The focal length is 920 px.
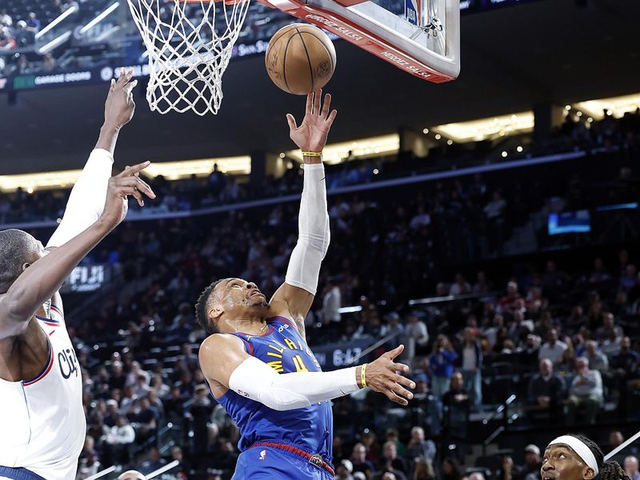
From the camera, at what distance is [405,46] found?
4.87 metres

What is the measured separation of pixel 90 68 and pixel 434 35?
50.2ft

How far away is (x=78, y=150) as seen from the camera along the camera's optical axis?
77.2ft

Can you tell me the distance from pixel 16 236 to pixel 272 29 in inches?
608

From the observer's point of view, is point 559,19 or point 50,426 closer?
point 50,426

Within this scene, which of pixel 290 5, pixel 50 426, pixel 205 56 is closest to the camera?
pixel 50 426

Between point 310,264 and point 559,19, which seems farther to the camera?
point 559,19

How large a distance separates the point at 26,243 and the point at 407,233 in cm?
1538

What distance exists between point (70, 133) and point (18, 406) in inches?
802

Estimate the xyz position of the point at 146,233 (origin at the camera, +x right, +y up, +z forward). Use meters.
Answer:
(-4.32, 0.17, 22.94)

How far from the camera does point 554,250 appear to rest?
638 inches

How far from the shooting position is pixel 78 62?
1939 cm

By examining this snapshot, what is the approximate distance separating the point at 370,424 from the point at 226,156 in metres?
14.1

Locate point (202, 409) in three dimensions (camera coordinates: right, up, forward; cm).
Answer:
(-153, -221, 1207)

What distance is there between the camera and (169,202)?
22891 mm

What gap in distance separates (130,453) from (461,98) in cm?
1190

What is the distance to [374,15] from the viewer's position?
4848mm

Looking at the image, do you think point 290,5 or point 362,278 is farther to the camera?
point 362,278

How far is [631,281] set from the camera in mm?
14055

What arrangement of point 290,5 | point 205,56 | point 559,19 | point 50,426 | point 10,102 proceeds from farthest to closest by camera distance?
point 10,102 > point 559,19 > point 205,56 > point 290,5 > point 50,426

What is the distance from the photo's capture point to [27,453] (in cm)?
289

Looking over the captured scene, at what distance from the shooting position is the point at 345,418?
11086 millimetres

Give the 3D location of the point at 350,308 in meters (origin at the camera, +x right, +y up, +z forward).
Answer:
(0.50, -1.15, 15.55)
